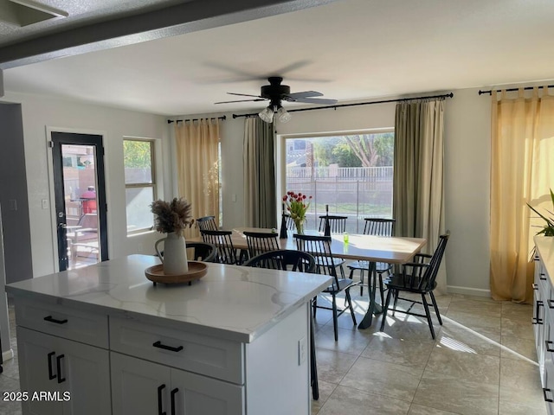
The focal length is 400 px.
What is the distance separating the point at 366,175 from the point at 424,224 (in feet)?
3.51

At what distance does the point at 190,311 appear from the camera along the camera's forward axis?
159 cm

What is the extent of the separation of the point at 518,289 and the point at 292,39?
3.66 metres

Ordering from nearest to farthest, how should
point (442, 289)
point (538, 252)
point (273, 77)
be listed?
point (538, 252) → point (273, 77) → point (442, 289)

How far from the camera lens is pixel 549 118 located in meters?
4.16

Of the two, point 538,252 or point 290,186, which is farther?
point 290,186

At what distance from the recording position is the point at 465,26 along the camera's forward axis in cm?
260

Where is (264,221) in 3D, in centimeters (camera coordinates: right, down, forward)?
(-18, 21, 583)

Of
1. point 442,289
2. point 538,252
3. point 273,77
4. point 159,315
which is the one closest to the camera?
point 159,315

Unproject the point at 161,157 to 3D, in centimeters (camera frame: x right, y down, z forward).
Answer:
(-192, -83, 661)

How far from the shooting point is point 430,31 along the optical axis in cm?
268

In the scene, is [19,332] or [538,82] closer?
[19,332]

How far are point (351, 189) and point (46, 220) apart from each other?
3.92 m

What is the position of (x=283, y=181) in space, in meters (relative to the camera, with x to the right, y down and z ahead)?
(0.10, -0.40, 5.98)

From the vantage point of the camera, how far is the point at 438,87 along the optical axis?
4.55 metres

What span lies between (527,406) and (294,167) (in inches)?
162

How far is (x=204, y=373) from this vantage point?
4.80 ft

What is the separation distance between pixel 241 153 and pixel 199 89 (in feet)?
5.78

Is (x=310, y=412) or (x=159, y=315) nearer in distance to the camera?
(x=159, y=315)

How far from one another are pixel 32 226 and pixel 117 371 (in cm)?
375

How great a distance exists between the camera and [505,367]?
2971mm

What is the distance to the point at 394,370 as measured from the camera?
2.96 m

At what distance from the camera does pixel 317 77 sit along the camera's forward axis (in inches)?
156
